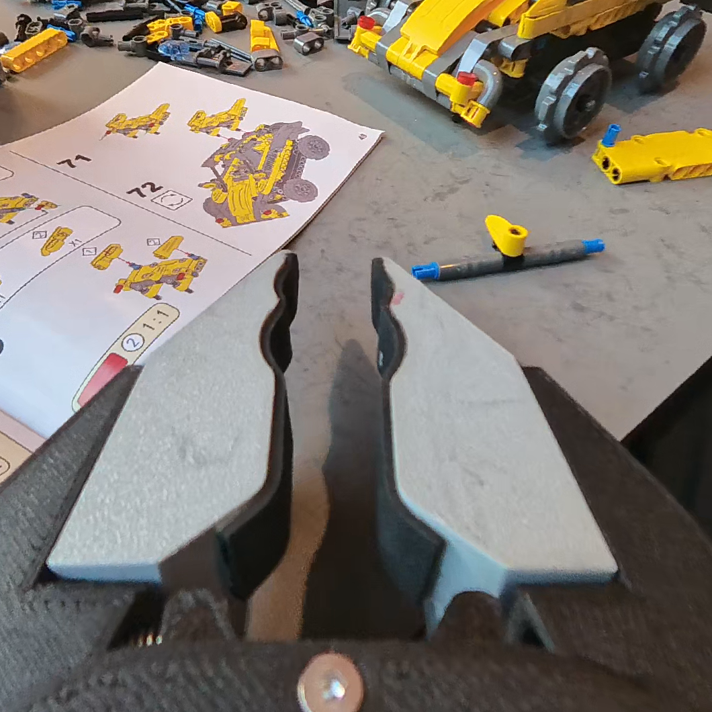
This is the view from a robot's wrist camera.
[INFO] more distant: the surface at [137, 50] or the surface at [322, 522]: the surface at [137, 50]
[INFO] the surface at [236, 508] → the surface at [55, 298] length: 4.6 inches
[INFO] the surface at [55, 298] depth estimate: 6.1 inches
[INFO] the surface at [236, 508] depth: 2.8 inches
